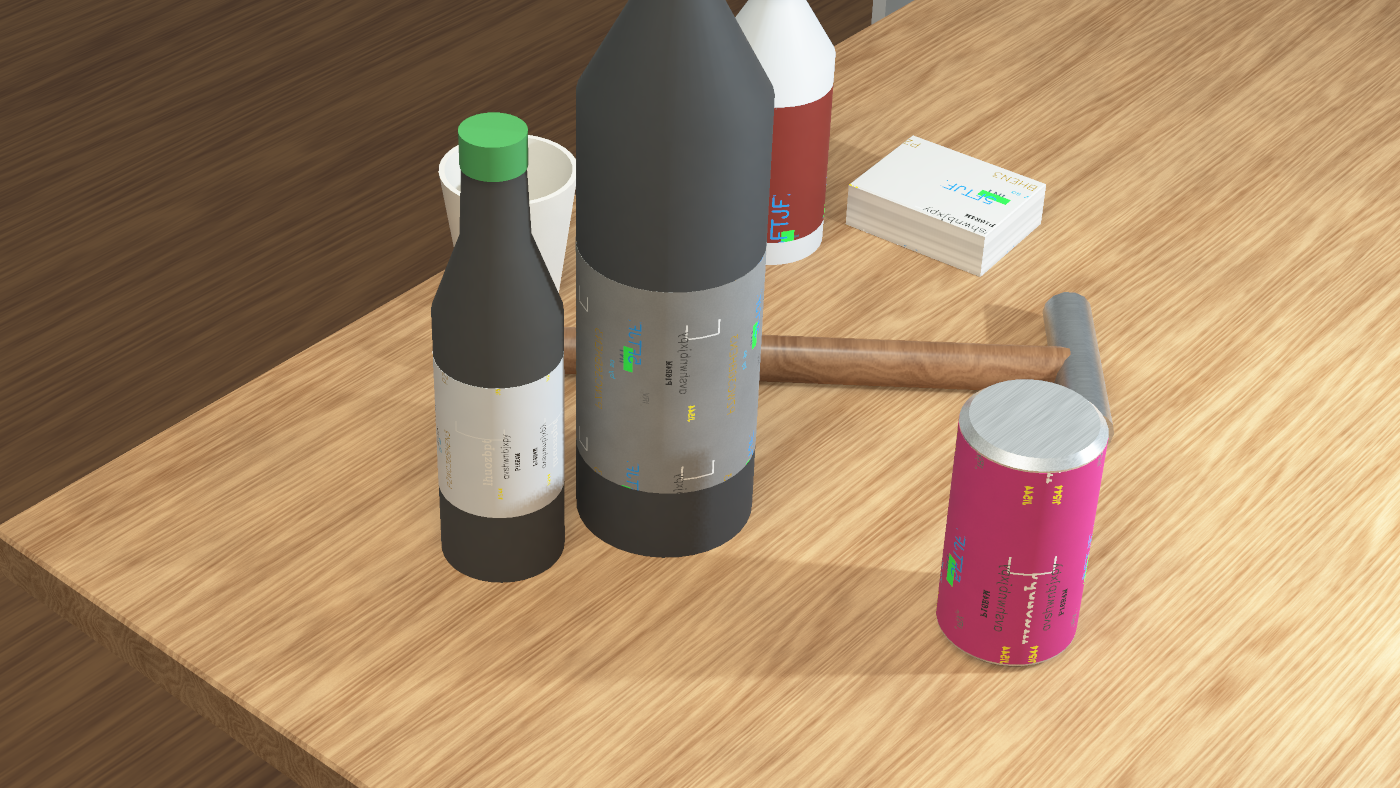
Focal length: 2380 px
Question: Which of the spot at column 655, row 550 and the box at pixel column 945, row 205 is at the greater distance from the camera?
Answer: the box at pixel column 945, row 205

Question: Estimate the distance between the camera and the spot at column 320, row 445. (in cm)
Answer: 121.8 cm

Question: Find the depth of the spot at column 443, row 390. (in cm)
Answer: 108.4 cm

Question: What's the as-the-crow-flies distance from the bottle at pixel column 498, row 370 to the spot at column 534, row 413? (in cm)
Answer: 3.2 cm

Question: Less than 200 cm from the camera: is that where the bottle at pixel column 498, row 370 is? (yes/no)
Answer: yes

Question: Who's farther from the camera here, the spot at column 290, row 106 or the spot at column 534, row 413?
Answer: the spot at column 290, row 106

Question: please estimate depth for the can at pixel column 1020, row 521
(in cm)
Answer: 104.4 cm

